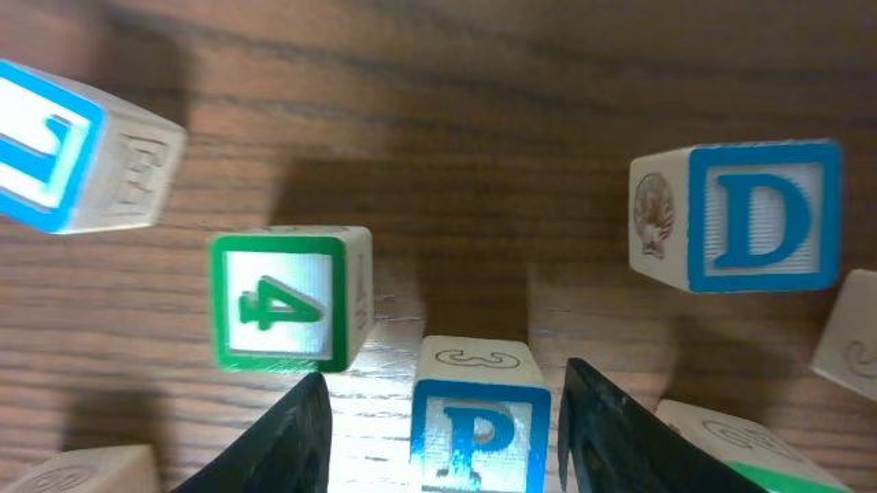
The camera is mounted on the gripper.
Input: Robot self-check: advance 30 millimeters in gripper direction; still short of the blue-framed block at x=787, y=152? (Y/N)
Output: N
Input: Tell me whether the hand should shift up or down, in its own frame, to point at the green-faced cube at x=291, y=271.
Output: up
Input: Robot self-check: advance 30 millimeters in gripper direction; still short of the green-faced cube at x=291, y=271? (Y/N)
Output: N
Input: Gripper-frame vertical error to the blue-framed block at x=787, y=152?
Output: up: 5.1 centimeters
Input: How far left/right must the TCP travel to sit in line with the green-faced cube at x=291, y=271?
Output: left: 3.0 centimeters
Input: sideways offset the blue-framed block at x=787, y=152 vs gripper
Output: right: 7.0 centimeters
